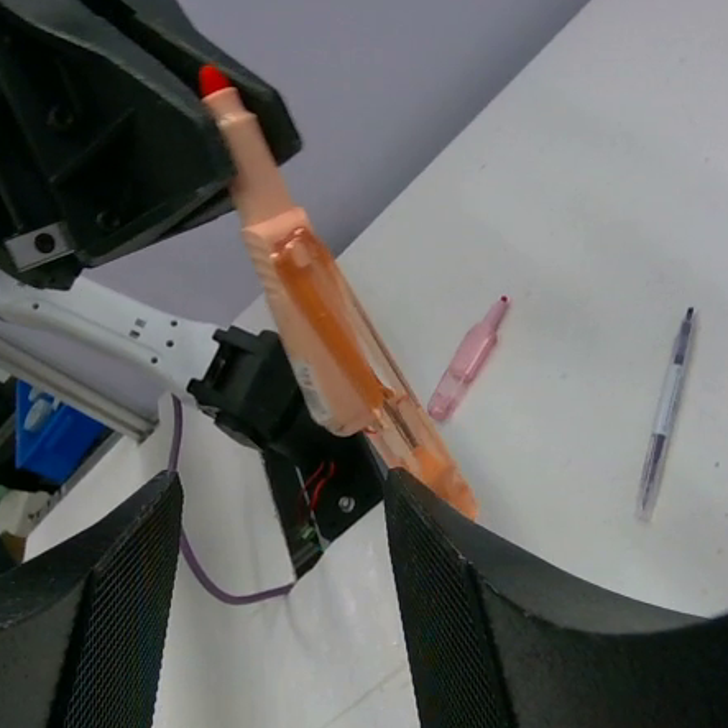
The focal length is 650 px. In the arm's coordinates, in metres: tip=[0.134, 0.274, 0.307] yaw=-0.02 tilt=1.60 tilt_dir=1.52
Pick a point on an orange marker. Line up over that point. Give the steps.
Orange marker: pixel (355, 391)
Where the gripper would land: (724, 724)
Gap right in the image ≈ 0.027 m, ignoring height (the point only appears left of the landing spot because of the viewpoint)
Gap up in the image ≈ 0.003 m
Image right, in the arm's axes = (cos(yaw), sin(yaw)) = (cos(-0.02), sin(-0.02)) = (1.000, -0.020)
Image up, in the arm's axes = (-sin(yaw), cos(yaw)) = (0.020, 1.000)
Move = gap right * image right + gap up * image up = 0.027 * (1.000, -0.020) + 0.003 * (0.020, 1.000) = (0.027, 0.002) m
Goal = tip + move = (0.134, 0.274) + (0.027, 0.002) = (0.161, 0.276) m
Length of the move = sqrt(0.027^2 + 0.002^2) = 0.027 m
Lined up before moving (within 0.02 m)? 0.027 >= 0.02, so no
